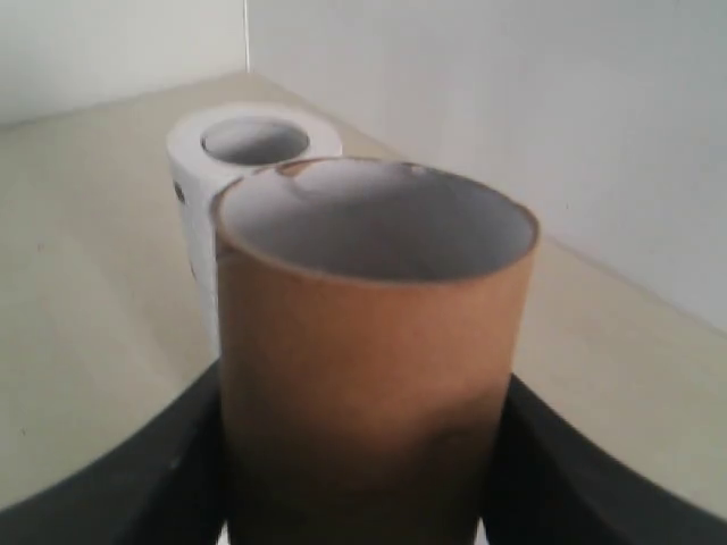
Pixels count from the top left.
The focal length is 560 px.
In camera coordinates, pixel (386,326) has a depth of 66 mm.
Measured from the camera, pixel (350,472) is 75 mm away.
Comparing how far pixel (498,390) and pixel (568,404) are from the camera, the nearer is pixel (498,390).
